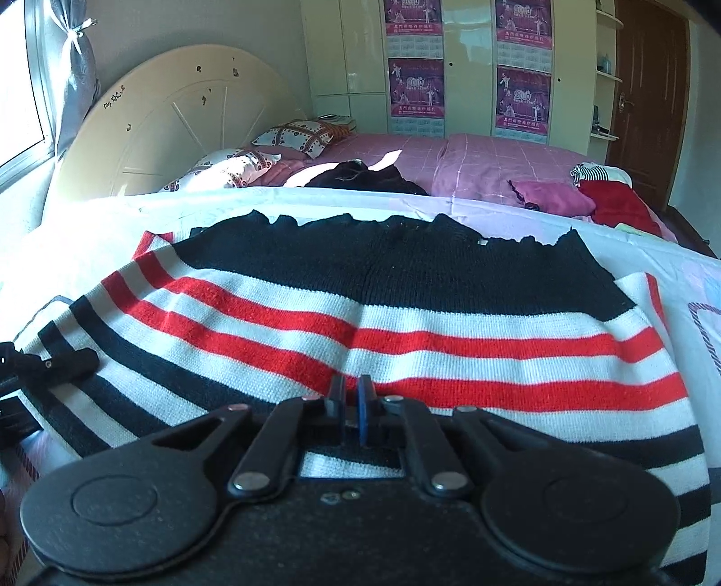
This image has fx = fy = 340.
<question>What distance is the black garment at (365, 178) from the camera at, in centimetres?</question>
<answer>85 cm</answer>
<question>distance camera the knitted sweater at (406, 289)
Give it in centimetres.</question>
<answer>21 cm</answer>
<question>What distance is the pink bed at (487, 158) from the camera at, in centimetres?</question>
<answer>121 cm</answer>
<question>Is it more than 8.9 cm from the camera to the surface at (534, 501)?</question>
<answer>no</answer>
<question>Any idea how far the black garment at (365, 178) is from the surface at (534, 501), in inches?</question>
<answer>35 in</answer>
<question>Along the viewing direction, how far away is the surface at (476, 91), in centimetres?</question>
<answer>182 cm</answer>
